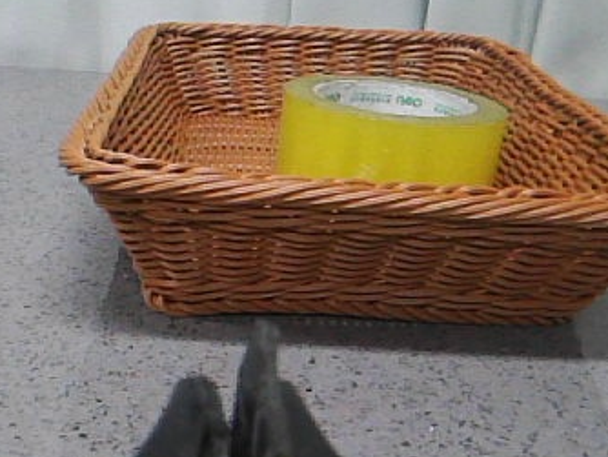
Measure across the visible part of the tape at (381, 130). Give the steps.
True span ≈ 10.6 cm
Edge pixels: (280, 122), (503, 138)
Span in pixels = √((503 − 280)² + (138 − 122)²) = 224 px
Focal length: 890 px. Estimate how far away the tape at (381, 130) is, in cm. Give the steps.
Distance from the camera = focal length × true span ÷ span in pixels = 890 × 10.6 ÷ 224 = 42.1 cm
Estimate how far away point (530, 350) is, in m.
0.344
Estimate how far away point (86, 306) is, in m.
0.357
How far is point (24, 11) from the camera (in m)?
0.751
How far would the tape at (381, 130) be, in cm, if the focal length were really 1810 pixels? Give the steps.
Distance from the camera = focal length × true span ÷ span in pixels = 1810 × 10.6 ÷ 224 = 85.7 cm
